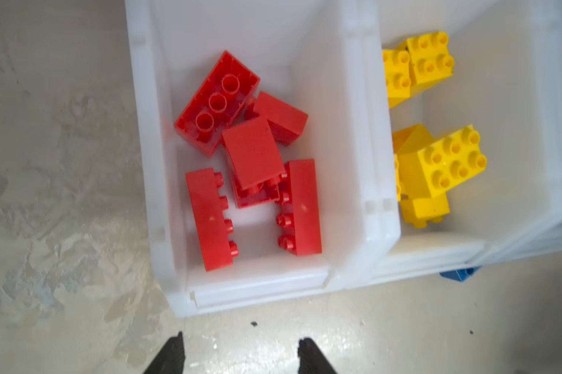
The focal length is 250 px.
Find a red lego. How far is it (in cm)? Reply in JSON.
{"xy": [216, 105], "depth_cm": 18.5}
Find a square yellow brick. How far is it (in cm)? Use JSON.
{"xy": [395, 58], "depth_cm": 17.4}
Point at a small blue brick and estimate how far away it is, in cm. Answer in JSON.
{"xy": [462, 274], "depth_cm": 20.8}
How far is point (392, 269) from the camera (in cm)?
17.8
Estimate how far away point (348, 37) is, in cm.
13.6
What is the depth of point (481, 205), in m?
0.187
